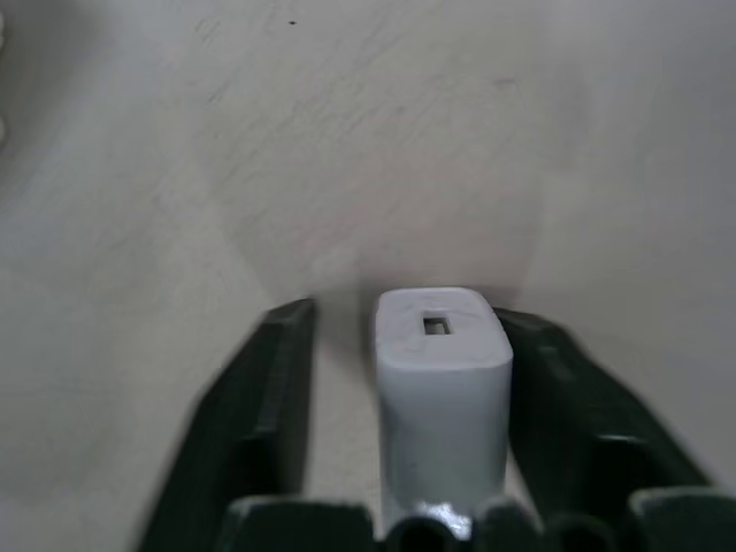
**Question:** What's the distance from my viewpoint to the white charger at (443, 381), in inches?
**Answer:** approx. 2.9 inches

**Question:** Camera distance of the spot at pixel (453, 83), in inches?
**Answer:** approx. 3.7 inches

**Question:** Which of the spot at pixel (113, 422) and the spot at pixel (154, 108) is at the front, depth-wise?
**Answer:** the spot at pixel (154, 108)

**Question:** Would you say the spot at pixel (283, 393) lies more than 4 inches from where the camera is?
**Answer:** no

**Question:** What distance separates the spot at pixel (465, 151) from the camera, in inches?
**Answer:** approx. 3.8 inches

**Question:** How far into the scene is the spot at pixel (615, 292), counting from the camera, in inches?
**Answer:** approx. 4.0 inches

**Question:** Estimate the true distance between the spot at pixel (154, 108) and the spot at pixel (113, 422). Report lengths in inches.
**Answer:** approx. 3.3 inches

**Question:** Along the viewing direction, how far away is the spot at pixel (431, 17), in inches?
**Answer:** approx. 3.5 inches

